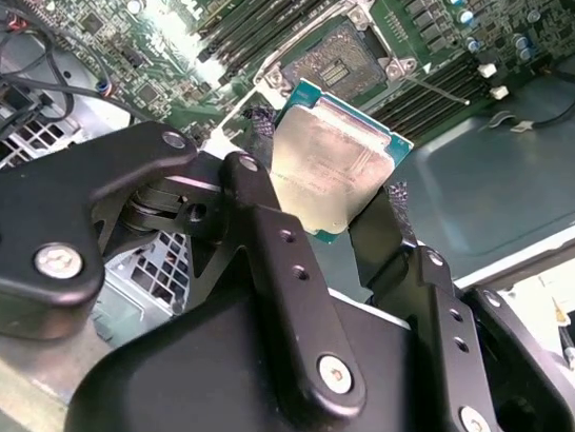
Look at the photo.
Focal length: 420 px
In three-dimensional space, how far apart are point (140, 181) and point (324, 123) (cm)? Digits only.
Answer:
6.7
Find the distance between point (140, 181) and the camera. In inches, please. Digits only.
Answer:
3.5
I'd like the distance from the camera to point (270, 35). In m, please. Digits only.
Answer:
0.284
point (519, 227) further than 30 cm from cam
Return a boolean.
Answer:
false
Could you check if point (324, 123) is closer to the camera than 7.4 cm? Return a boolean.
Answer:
false
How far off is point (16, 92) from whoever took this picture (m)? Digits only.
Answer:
0.267
